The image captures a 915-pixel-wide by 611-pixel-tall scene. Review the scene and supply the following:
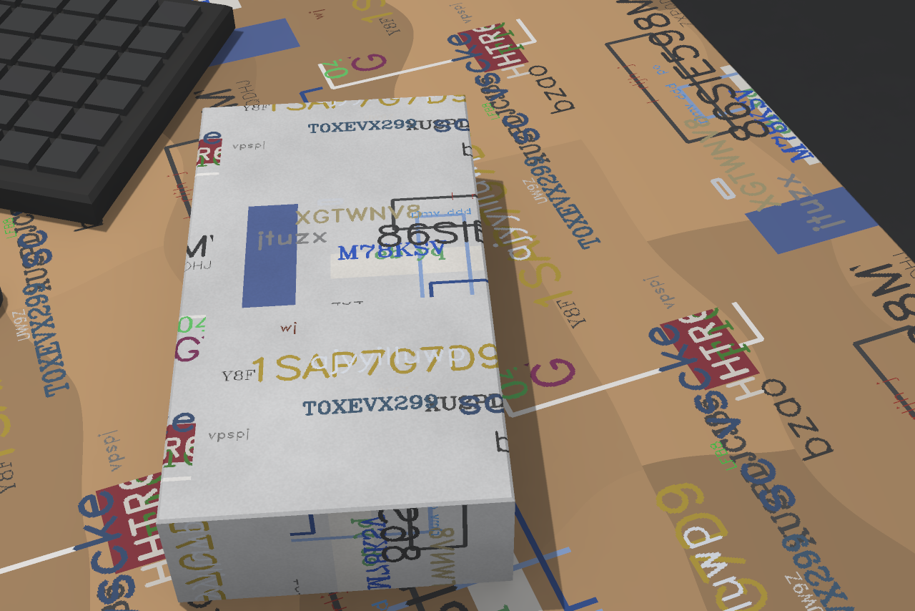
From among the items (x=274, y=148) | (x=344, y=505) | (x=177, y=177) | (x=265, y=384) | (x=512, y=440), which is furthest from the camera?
(x=177, y=177)

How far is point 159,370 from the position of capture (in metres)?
0.427

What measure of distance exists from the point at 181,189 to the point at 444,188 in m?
0.114

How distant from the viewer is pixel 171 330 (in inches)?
17.34

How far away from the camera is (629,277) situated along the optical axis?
45.5 cm

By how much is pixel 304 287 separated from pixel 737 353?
14.0 cm

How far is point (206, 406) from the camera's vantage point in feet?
1.204

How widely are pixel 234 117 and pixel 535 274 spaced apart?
0.383ft

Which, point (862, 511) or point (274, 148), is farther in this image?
point (274, 148)

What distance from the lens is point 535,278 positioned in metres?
0.456

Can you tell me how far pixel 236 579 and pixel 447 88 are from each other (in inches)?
9.58

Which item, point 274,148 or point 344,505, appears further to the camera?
point 274,148

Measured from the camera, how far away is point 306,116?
18.11 inches

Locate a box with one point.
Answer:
[335, 359]

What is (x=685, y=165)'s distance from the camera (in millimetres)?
498

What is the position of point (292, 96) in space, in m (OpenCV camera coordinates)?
(-0.065, -0.083, 0.532)

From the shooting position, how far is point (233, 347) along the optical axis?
1.256 feet

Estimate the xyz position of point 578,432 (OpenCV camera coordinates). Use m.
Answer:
(0.037, 0.039, 0.407)
